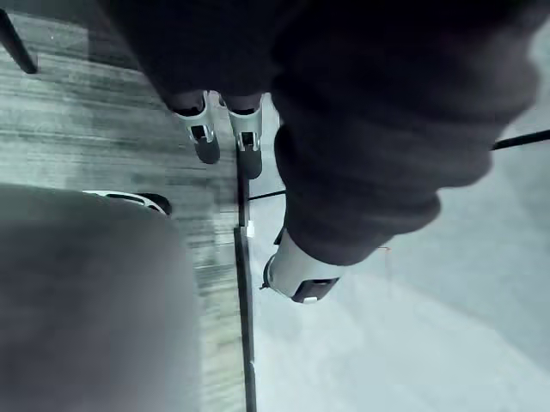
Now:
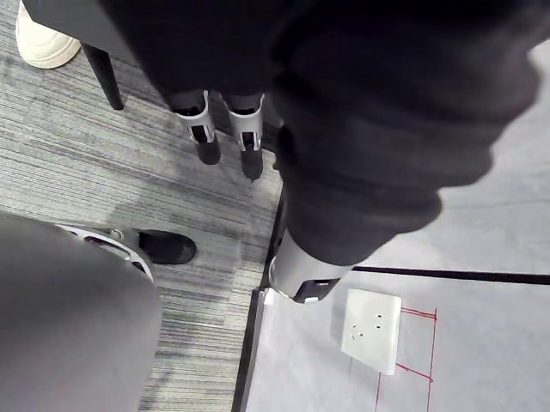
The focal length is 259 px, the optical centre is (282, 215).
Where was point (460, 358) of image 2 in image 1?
hidden
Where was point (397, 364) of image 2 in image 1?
hidden
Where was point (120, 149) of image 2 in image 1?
[52, 118]
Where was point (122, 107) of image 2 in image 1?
[36, 69]
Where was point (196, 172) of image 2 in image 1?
[142, 126]
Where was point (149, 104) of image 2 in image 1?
[63, 59]
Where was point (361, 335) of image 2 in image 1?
hidden
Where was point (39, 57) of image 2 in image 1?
out of view
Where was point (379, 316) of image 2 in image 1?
hidden
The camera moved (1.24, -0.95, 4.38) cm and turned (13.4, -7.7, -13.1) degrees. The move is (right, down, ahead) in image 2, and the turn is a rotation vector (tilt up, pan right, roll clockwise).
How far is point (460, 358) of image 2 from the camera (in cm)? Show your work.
Match in image 1: hidden, so can't triangulate
Depth ~ 22.9 cm
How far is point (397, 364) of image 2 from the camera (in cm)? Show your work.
Match in image 1: hidden, so can't triangulate
Depth ~ 28.2 cm
